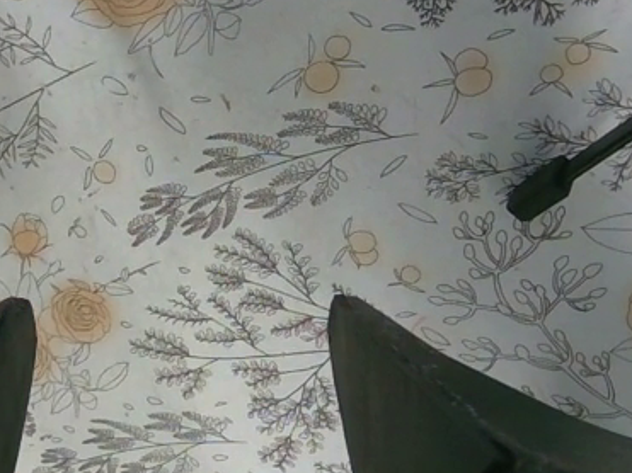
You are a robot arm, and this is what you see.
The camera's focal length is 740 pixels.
what is distance of the spot at pixel (520, 329) to the camera
In mm, please. Answer in JSON. Answer: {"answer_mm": 274}
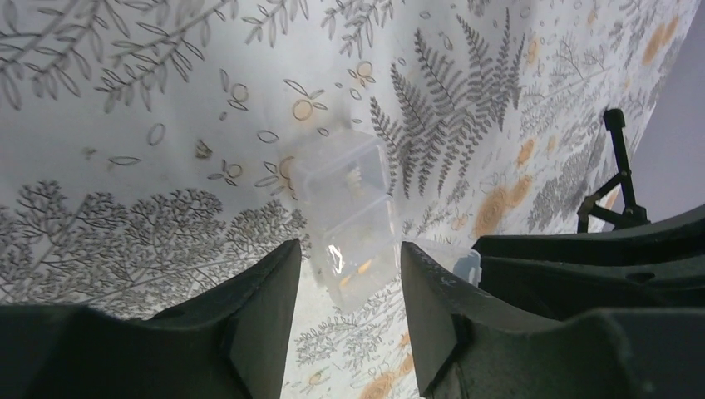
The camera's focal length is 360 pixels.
what is distance of the spot at pixel (472, 109) to the camera
In mm, please. Answer in JSON. Answer: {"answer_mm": 214}
